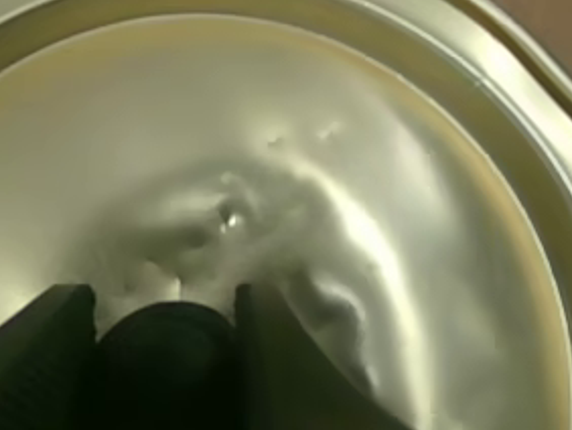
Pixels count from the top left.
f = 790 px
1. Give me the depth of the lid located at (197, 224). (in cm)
About 14.7 centimeters
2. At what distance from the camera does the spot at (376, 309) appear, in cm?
About 14.5 centimeters
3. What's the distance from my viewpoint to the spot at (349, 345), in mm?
About 145 millimeters
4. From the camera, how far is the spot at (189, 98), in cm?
About 14.7 centimeters
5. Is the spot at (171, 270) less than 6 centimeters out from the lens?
No
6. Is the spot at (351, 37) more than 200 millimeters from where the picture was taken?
No
